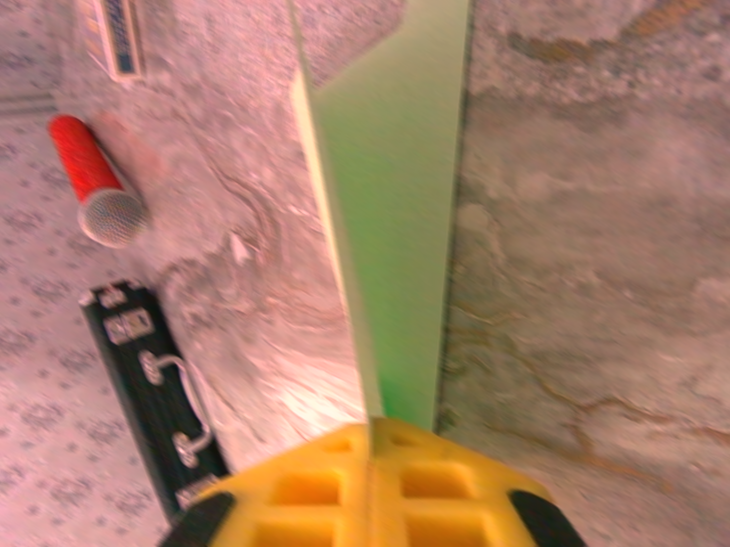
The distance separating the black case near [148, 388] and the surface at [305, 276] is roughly 0.37 m.
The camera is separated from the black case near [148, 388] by 0.47 m.
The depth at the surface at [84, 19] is 0.28 m.
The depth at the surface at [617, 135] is 0.08 m.
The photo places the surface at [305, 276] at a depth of 0.19 m.
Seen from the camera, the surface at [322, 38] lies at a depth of 0.13 m.
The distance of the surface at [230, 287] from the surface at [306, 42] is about 0.17 m.
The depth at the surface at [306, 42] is 0.14 m.
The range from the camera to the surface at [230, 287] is 0.28 m.
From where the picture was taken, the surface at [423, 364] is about 0.13 m away.
